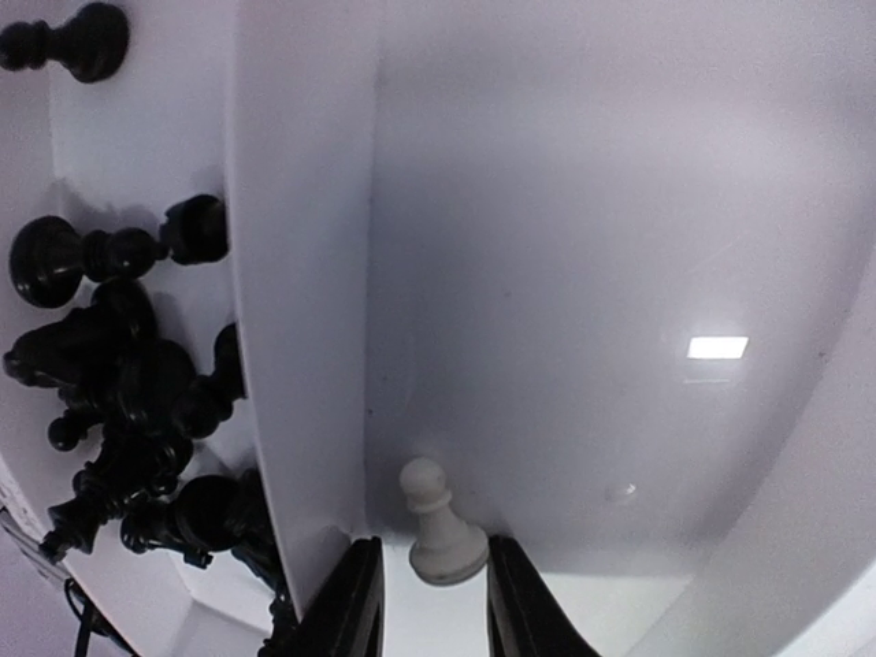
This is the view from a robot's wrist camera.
What does the arm have to do, in the gripper's frame, to bring its fingertips to the white pawn at (452,548)? Reply in plain English. -> Using the gripper's own axes, the move from the fingertips to the white pawn at (452,548) is 3 millimeters right, 11 millimeters up and 6 millimeters back.
